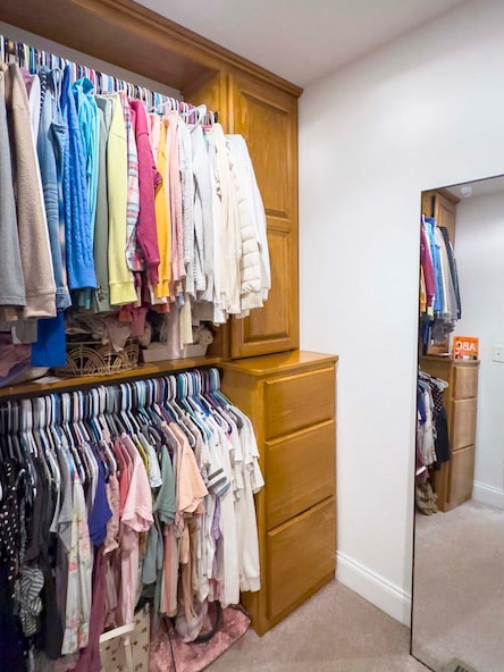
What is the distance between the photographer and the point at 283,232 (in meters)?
2.06

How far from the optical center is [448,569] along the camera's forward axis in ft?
5.47

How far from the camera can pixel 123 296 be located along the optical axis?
4.09 feet

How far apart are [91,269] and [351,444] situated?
1509 mm

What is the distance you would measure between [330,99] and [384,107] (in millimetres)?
329

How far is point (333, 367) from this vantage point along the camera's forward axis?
201 cm

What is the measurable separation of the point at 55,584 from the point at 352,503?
4.46ft

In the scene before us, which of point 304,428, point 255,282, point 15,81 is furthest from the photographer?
point 304,428

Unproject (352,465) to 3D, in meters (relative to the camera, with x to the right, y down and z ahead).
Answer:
(0.51, 0.64, 2.04)

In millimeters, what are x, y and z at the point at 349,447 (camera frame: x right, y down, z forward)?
(493, 551, 2037)

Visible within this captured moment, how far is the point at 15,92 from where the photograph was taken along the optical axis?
1.04 m

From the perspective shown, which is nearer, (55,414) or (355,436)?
(55,414)

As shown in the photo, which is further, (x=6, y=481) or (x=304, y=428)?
(x=304, y=428)

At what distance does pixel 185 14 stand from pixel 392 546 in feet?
8.17

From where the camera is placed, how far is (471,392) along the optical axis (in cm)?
157

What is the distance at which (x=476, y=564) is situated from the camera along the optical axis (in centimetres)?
162

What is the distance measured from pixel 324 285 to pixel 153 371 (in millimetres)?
997

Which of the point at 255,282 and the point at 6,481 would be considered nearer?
the point at 6,481

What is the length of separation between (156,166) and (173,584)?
1.57 metres

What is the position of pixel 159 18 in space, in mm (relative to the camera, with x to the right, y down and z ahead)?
(-373, -1288, 1439)

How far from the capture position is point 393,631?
183 centimetres

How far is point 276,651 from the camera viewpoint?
173 cm

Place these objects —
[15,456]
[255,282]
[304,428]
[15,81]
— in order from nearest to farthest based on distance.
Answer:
[15,81] < [15,456] < [255,282] < [304,428]
